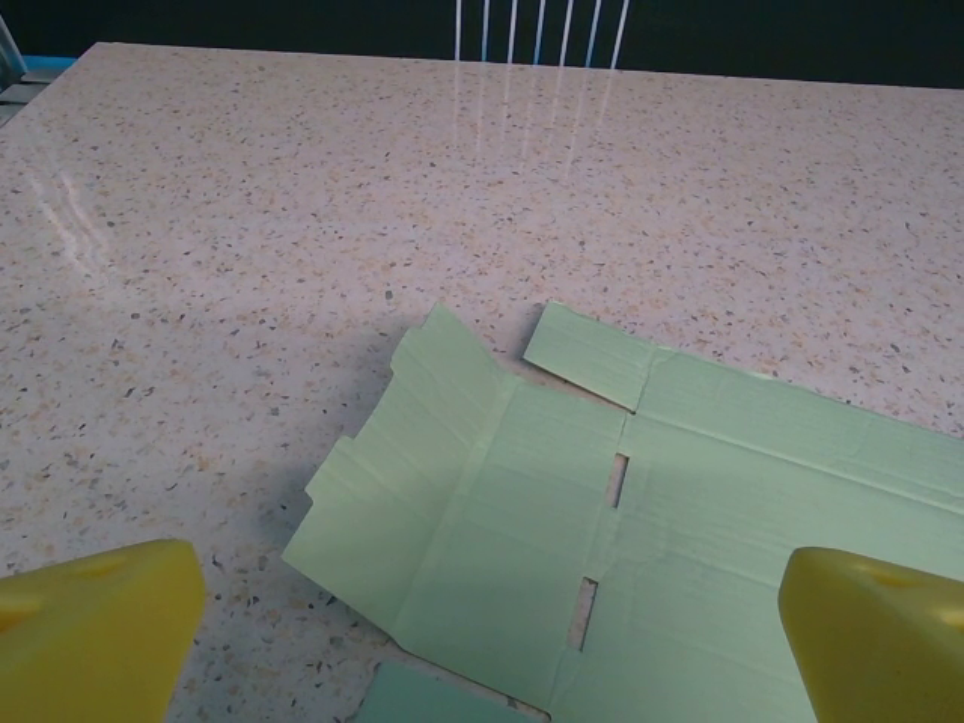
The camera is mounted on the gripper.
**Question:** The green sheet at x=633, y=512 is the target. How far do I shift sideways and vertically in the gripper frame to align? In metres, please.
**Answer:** right: 0.045 metres / down: 0.054 metres

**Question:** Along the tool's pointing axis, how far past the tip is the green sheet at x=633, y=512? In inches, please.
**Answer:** 3.0 inches

